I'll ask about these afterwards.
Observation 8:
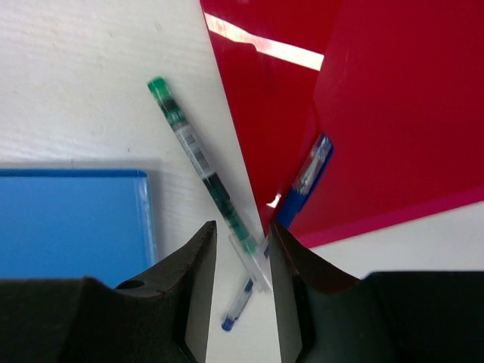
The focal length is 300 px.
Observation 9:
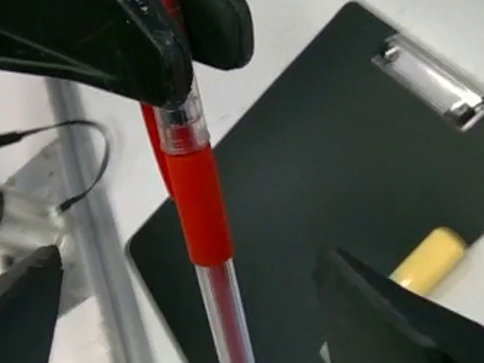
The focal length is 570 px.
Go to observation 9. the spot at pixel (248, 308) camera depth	45.2 centimetres
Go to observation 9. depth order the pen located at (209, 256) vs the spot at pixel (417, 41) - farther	the spot at pixel (417, 41)
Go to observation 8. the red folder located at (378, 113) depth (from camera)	17.5 centimetres
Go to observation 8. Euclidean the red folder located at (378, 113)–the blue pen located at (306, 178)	5.7 centimetres
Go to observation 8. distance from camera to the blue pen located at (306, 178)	17.7 centimetres
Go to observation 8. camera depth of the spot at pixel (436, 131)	18.1 centimetres
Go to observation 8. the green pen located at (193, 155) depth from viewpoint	16.5 centimetres
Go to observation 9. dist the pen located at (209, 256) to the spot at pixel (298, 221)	33.2 centimetres
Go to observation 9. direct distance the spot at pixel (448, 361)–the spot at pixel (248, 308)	38.2 centimetres
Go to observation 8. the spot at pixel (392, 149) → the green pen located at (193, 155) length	12.1 centimetres
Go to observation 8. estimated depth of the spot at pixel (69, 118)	16.5 centimetres
